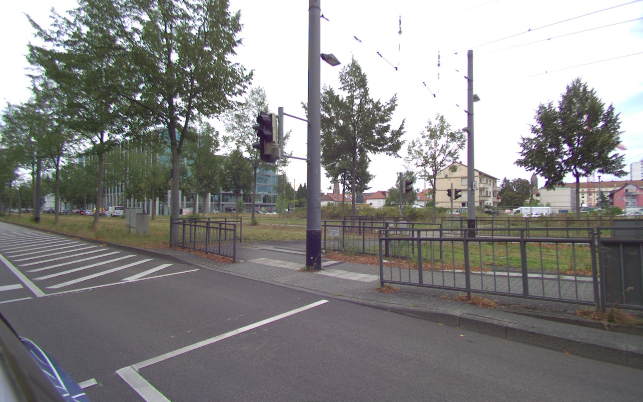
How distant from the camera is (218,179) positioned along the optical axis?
48686 millimetres

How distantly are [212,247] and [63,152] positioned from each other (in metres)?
23.2

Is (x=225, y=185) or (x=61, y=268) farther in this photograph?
(x=225, y=185)

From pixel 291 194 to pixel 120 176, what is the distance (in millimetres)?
32507

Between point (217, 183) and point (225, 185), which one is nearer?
point (225, 185)

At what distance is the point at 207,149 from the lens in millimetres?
32851

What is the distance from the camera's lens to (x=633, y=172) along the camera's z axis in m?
21.6

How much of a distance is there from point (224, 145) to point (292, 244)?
17.3 meters

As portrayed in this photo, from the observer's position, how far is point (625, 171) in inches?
870

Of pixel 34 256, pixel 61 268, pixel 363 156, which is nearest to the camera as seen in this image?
pixel 61 268

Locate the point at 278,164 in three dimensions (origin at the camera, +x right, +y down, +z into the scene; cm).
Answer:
(-291, -261, 2523)

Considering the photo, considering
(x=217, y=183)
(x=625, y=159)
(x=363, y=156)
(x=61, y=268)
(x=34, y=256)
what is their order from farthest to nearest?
(x=217, y=183) → (x=363, y=156) → (x=625, y=159) → (x=34, y=256) → (x=61, y=268)

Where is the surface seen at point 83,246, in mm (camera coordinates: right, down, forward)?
(-8755, 1694, 12539)

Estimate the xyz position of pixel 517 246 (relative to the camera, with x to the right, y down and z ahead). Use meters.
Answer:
(6.87, 1.55, 11.43)

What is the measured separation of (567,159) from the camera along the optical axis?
2301cm

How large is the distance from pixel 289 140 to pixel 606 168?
22.5 meters

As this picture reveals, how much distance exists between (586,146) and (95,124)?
26.7m

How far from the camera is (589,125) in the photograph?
2156 cm

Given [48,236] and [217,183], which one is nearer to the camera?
[48,236]

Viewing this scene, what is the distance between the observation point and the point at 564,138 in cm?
2294

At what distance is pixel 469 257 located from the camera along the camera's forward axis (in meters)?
8.43

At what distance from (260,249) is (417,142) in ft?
77.5

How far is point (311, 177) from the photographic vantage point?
7.33 m
